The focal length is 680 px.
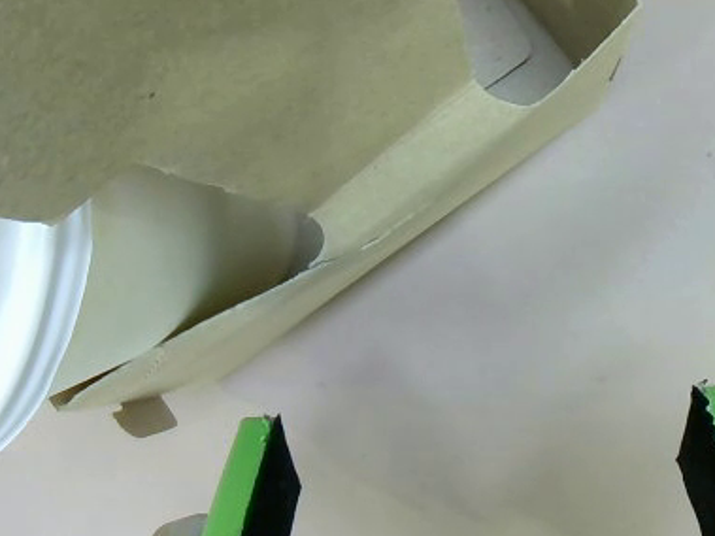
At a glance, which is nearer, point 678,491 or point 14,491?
point 678,491

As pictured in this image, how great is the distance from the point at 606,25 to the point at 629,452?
0.144 meters

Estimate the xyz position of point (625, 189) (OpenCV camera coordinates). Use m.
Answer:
(0.093, -0.027, 0.224)

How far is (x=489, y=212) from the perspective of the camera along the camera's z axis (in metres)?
0.237

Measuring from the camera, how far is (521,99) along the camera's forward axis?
234 millimetres

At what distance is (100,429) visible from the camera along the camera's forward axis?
276mm

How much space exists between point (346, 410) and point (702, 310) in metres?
0.133

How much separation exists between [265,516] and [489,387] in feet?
0.441

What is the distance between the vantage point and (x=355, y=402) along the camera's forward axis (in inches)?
9.74

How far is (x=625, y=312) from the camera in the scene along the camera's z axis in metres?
0.223

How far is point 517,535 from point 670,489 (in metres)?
0.058

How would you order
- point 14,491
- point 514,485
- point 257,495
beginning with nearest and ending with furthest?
point 257,495 < point 514,485 < point 14,491

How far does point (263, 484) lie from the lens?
0.120 metres

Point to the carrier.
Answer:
(468, 14)

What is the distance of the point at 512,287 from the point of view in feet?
0.767

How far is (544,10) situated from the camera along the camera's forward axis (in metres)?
0.222

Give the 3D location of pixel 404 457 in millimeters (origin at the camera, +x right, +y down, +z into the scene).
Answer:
(16, 69, 242)

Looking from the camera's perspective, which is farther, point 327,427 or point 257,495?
point 327,427
